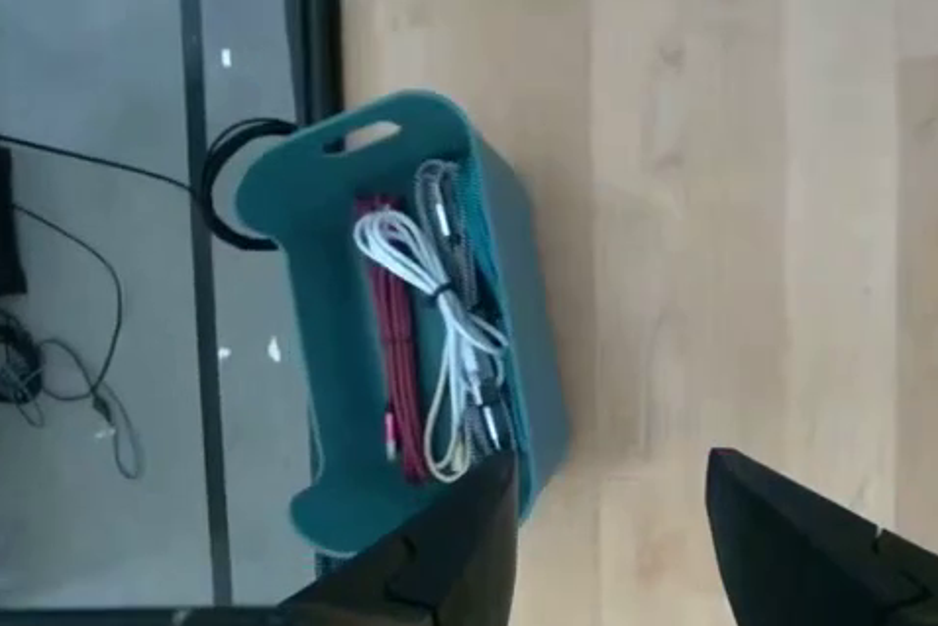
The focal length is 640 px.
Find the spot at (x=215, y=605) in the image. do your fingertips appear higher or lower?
higher
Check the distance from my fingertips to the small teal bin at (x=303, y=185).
roughly 28.8 cm
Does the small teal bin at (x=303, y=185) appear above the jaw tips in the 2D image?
yes
